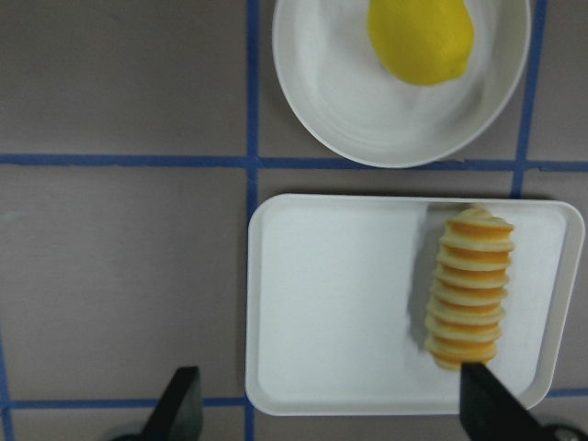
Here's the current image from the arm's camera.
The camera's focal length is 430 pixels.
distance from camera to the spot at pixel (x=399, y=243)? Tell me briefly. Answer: About 39.5 centimetres from the camera.
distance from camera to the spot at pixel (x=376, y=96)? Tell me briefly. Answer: About 35.7 centimetres from the camera.
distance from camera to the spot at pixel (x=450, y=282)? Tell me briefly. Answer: About 36.8 centimetres from the camera.
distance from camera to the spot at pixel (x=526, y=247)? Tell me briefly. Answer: About 40.1 centimetres from the camera.
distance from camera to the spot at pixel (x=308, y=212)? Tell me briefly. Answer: About 38.3 centimetres from the camera.
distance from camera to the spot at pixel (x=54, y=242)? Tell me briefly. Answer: About 37.9 centimetres from the camera.
